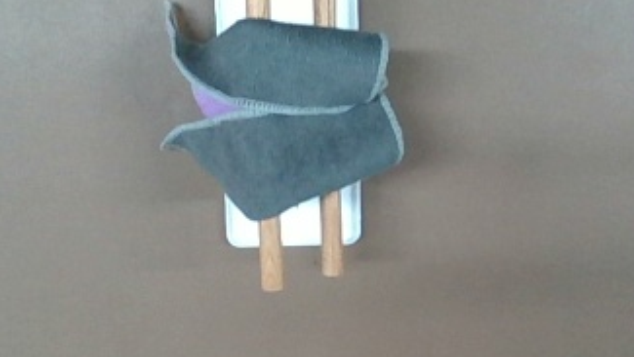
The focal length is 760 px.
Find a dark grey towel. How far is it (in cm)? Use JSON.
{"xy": [297, 125], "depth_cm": 46.2}
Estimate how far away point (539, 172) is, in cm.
60.6
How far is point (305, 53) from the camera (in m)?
0.447
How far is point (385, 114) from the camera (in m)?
0.487
